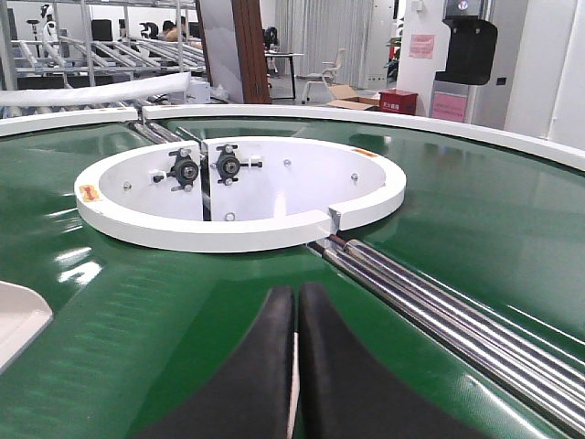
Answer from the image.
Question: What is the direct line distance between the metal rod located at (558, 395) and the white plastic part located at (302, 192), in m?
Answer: around 0.807 meters

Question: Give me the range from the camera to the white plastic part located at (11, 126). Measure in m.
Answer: around 1.268 meters

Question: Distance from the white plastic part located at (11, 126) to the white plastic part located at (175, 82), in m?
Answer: around 0.770 meters

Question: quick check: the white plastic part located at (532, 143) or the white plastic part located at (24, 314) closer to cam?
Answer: the white plastic part located at (24, 314)

